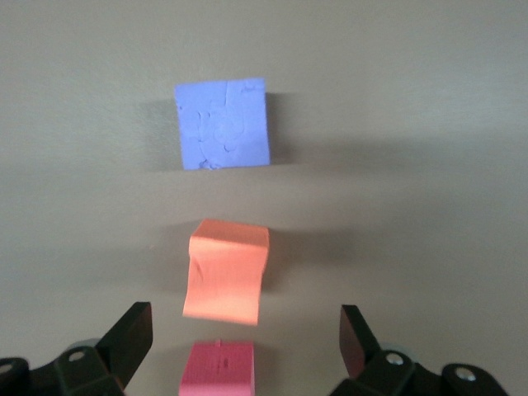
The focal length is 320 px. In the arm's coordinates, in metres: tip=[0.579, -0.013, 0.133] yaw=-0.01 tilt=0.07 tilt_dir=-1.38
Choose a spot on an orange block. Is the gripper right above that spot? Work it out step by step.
Orange block: pixel (225, 269)
Spot straight below the gripper: (251, 269)
Gap right in the picture ≈ -0.020 m
Gap up in the picture ≈ 0.001 m
Picture right, in the arm's axes = (cos(yaw), sin(yaw)) = (cos(-0.01), sin(-0.01)) = (1.000, -0.010)
Picture up, in the arm's axes = (-sin(yaw), cos(yaw)) = (0.010, 1.000)
Move = gap right · picture right + gap up · picture up = -0.020 · (1.000, -0.010) + 0.001 · (0.010, 1.000) = (-0.020, 0.001) m
Target = tip + move = (0.579, -0.013) + (-0.020, 0.001) = (0.559, -0.012) m
Distance to move = √((-0.020)² + 0.001²) = 0.02002 m
Lined up (within 0.02 m)? 0.02002 ≥ 0.02, so no
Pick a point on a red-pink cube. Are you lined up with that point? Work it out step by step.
Red-pink cube: pixel (217, 371)
Spot straight below the gripper: (251, 269)
Gap right in the picture ≈ -0.034 m
Gap up in the picture ≈ -0.102 m
Picture right, in the arm's axes = (cos(yaw), sin(yaw)) = (cos(-0.01), sin(-0.01)) = (1.000, -0.010)
Picture up, in the arm's axes = (-sin(yaw), cos(yaw)) = (0.010, 1.000)
Move = gap right · picture right + gap up · picture up = -0.034 · (1.000, -0.010) + (-0.102) · (0.010, 1.000) = (-0.035, -0.102) m
Target = tip + move = (0.579, -0.013) + (-0.035, -0.102) = (0.544, -0.115) m
Distance to move = √((-0.035)² + (-0.102)²) = 0.108 m
Lined up (within 0.02 m)? 0.108 ≥ 0.02, so no
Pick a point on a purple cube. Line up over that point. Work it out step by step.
Purple cube: pixel (223, 124)
Spot straight below the gripper: (251, 269)
Gap right in the picture ≈ -0.017 m
Gap up in the picture ≈ 0.106 m
Picture right, in the arm's axes = (cos(yaw), sin(yaw)) = (cos(-0.01), sin(-0.01)) = (1.000, -0.010)
Picture up, in the arm's axes = (-sin(yaw), cos(yaw)) = (0.010, 1.000)
Move = gap right · picture right + gap up · picture up = -0.017 · (1.000, -0.010) + 0.106 · (0.010, 1.000) = (-0.016, 0.106) m
Target = tip + move = (0.579, -0.013) + (-0.016, 0.106) = (0.563, 0.093) m
Distance to move = √((-0.016)² + 0.106²) = 0.107 m
Already lined up (within 0.02 m)? 0.107 ≥ 0.02, so no
